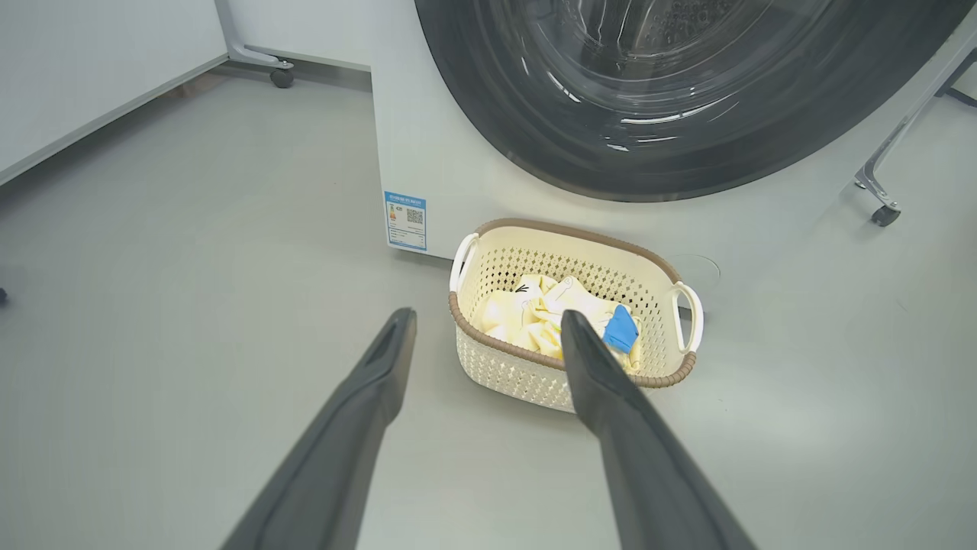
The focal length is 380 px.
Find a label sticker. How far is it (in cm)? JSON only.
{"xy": [406, 221], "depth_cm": 59.8}
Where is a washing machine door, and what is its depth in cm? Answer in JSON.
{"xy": [489, 114], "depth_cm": 42.3}
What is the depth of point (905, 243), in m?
0.899
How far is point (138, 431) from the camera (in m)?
0.424
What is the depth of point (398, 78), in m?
0.439
